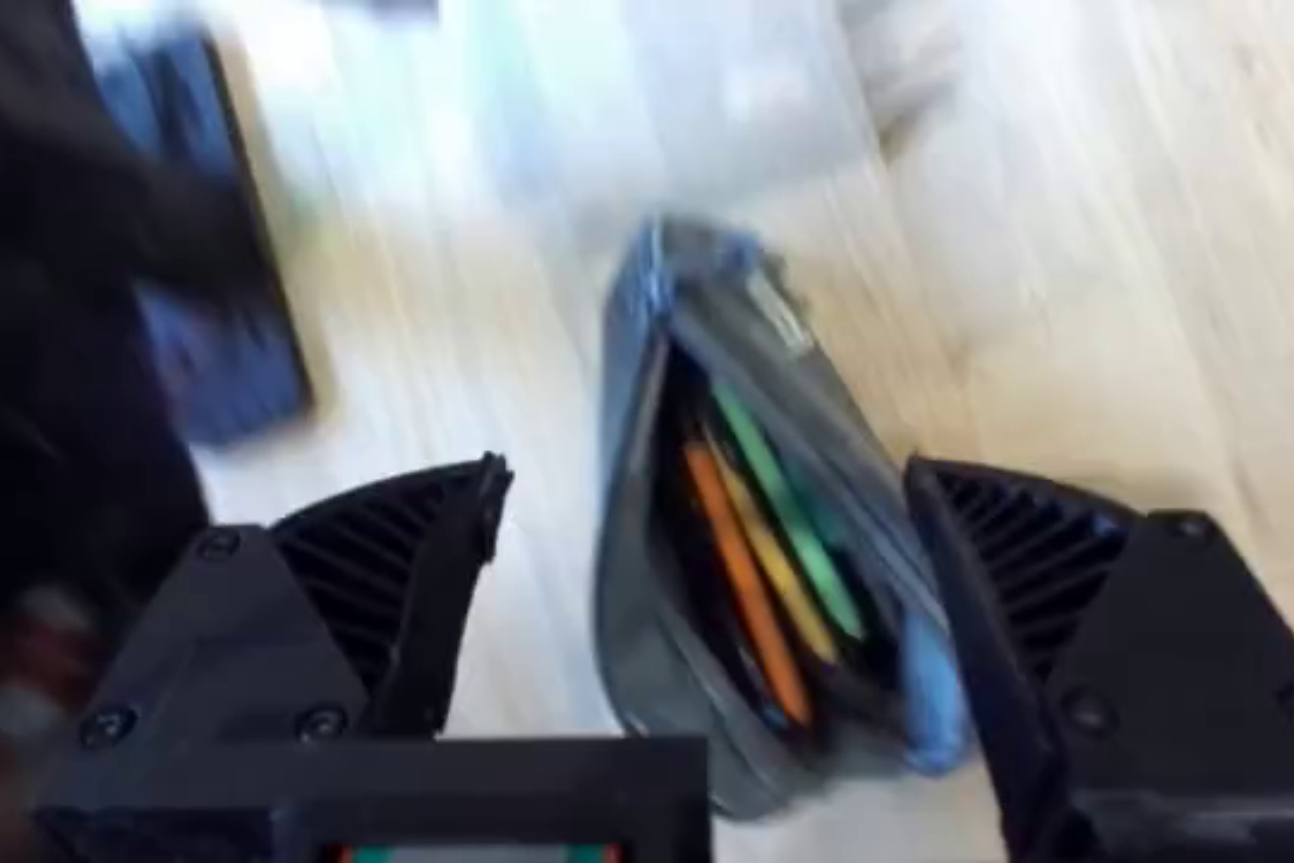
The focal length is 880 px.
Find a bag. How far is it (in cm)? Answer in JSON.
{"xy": [705, 334], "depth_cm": 30.0}
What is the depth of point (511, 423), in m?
0.406
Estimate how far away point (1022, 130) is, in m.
0.373
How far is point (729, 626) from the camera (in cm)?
35.2
